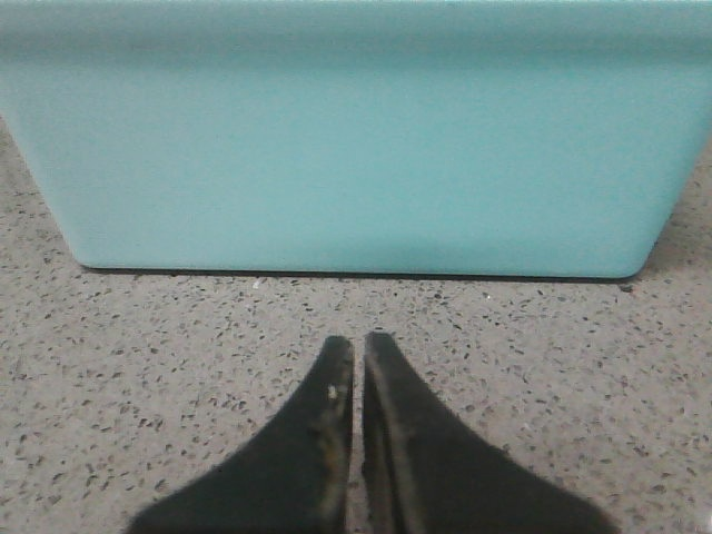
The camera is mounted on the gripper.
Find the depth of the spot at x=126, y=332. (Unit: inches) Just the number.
7.7
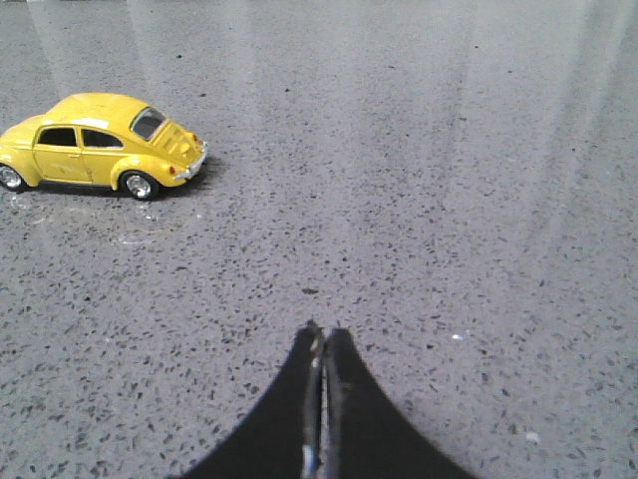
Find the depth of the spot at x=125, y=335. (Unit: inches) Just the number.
6.9
